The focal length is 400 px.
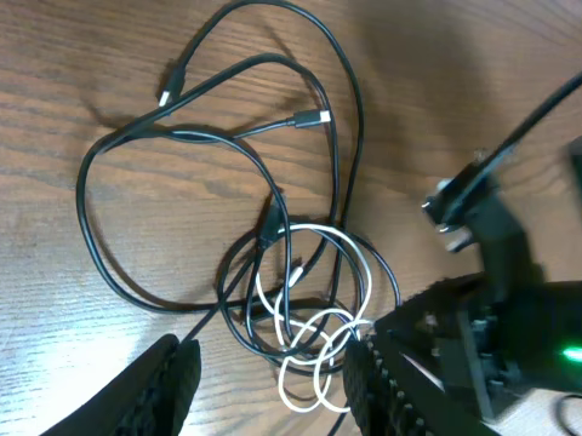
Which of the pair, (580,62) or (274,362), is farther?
(580,62)

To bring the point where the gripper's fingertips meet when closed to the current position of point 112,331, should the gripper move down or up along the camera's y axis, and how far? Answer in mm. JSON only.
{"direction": "down", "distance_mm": 44}

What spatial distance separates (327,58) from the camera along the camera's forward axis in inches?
13.16

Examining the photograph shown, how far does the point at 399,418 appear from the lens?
0.071m

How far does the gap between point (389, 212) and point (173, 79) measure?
22.9cm

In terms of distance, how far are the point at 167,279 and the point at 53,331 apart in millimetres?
78

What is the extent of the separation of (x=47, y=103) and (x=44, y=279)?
109 mm

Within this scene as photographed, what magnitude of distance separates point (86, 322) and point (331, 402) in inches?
9.07

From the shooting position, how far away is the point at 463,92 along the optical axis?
426 mm

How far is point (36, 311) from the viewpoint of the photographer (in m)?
0.239

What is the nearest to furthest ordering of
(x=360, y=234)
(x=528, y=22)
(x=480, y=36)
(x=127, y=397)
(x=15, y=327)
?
(x=127, y=397) → (x=15, y=327) → (x=360, y=234) → (x=480, y=36) → (x=528, y=22)

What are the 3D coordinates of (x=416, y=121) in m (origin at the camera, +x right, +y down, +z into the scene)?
(0.123, -0.095, 0.394)

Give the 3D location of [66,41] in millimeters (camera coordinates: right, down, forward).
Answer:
(-139, -109, 236)

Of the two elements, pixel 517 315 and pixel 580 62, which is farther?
pixel 580 62

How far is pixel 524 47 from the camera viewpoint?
47.4 cm

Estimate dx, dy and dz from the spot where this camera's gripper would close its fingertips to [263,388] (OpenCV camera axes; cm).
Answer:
(-1.8, 10.9, 23.3)

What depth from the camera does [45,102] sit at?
9.15 inches

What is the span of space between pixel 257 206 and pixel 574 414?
0.623 metres

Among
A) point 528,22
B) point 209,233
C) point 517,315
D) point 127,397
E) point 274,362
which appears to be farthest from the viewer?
point 528,22

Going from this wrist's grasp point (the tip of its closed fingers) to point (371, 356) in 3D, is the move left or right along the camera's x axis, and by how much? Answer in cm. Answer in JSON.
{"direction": "right", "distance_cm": 2.3}

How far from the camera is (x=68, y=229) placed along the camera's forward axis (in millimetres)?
244

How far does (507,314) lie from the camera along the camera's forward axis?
215mm

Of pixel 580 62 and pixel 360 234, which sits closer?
pixel 360 234

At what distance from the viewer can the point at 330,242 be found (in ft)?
1.153

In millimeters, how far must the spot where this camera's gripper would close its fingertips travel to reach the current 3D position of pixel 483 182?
192

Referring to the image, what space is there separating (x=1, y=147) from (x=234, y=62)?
0.164 m

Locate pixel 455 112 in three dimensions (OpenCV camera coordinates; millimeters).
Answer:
(172, -112, 421)
